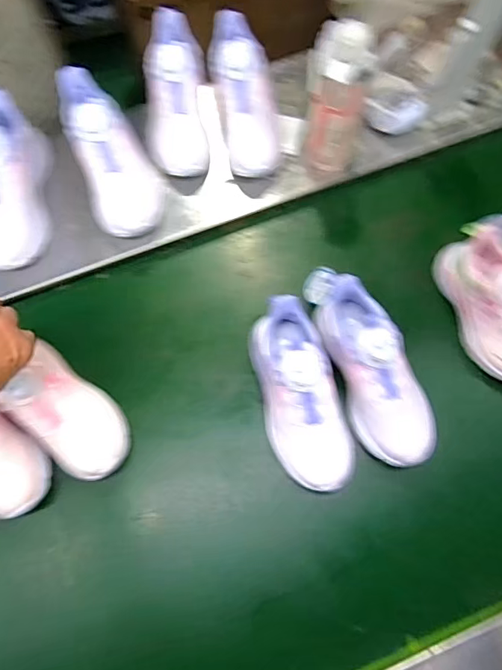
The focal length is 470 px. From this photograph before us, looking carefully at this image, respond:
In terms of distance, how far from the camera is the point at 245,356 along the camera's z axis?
612 mm

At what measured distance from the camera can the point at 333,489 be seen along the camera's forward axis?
1.776 ft

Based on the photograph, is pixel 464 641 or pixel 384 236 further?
pixel 384 236

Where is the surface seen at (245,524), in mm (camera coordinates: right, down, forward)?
(-7, 223, 559)

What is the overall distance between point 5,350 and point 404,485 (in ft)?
1.510

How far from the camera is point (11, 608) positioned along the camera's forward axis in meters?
0.544

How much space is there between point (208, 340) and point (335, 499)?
25.3 cm

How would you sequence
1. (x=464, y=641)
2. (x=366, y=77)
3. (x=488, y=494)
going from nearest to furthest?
(x=464, y=641) < (x=488, y=494) < (x=366, y=77)

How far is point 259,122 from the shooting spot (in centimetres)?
65.5

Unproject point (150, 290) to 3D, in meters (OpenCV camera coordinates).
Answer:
(-0.140, -0.062, 0.663)

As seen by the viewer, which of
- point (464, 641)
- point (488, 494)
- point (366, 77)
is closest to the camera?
point (464, 641)

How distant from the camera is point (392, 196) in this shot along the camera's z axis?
707 mm

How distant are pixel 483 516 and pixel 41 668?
525 mm

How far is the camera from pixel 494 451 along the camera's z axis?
0.574 meters

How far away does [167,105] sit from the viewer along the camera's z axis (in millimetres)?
643

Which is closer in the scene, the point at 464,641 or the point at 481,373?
the point at 464,641

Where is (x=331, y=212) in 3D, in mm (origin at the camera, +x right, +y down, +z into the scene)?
(117, -178, 688)

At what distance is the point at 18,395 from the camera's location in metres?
0.510

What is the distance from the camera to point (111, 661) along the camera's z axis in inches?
20.48

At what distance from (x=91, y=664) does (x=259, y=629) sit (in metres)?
0.186

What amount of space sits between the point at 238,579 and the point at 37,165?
0.599 m

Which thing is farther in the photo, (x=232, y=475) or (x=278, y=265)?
(x=278, y=265)

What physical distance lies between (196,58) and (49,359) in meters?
0.442
